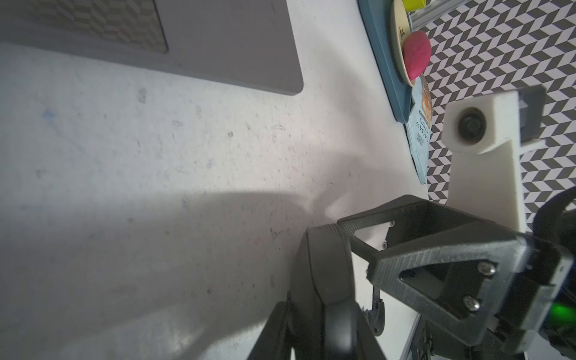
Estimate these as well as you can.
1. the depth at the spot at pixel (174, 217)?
I'd estimate 0.082 m.
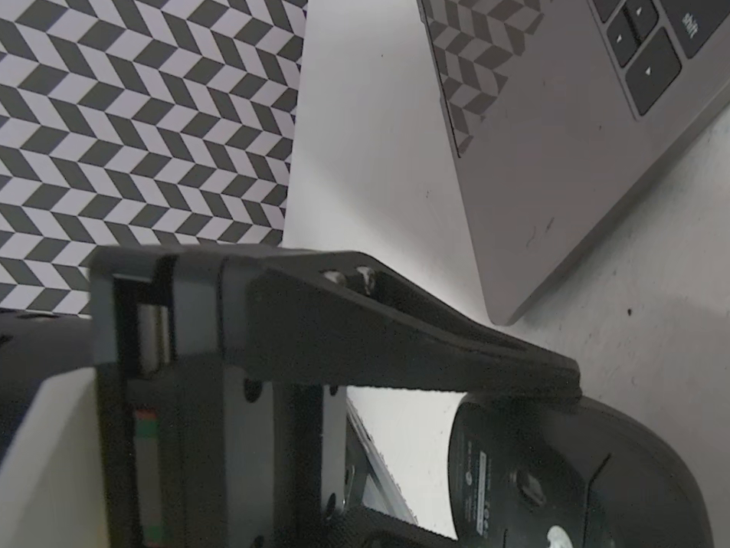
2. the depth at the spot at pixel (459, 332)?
I'd estimate 0.141 m.
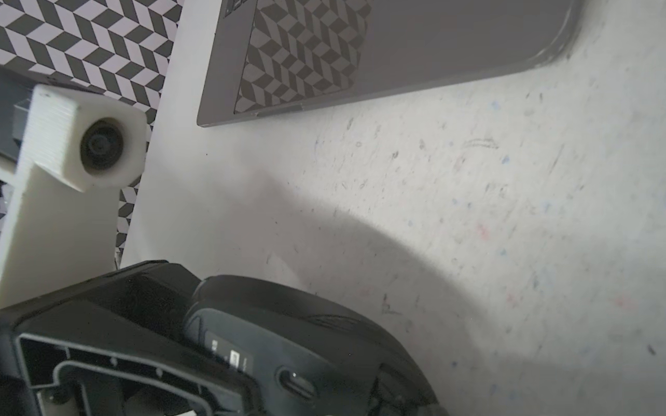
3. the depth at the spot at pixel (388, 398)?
I'd estimate 0.096 m.
